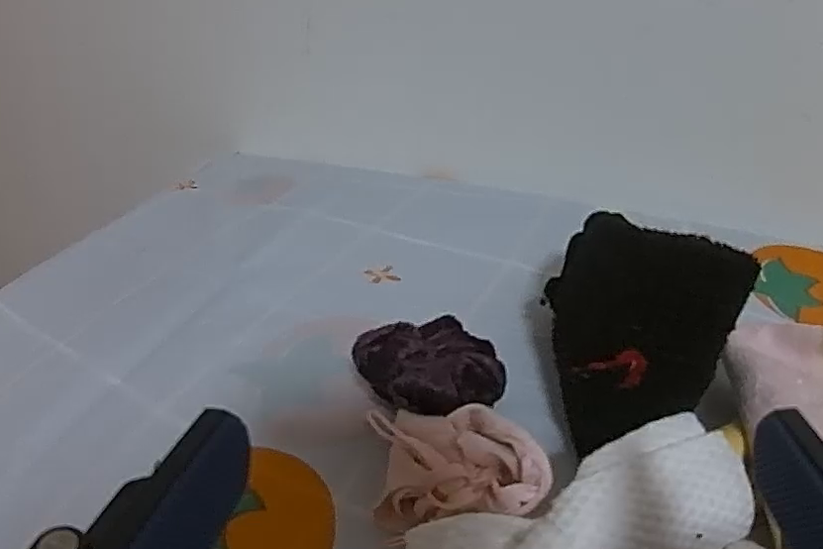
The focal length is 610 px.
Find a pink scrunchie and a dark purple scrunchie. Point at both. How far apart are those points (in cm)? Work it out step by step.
Pink scrunchie: at (468, 461), depth ~ 18.1 cm
Dark purple scrunchie: at (436, 367), depth ~ 21.6 cm
Gap in the image plane ~ 2.7 cm
Depth gap = 21.6 - 18.1 = 3.5 cm
Straight-line distance = sqrt(gap in the image plane**2 + depth gap**2) = sqrt(2.7**2 + 3.5**2) = 4.4 cm
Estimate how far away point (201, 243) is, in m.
0.36
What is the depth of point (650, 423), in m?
0.20
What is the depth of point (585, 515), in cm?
15.5
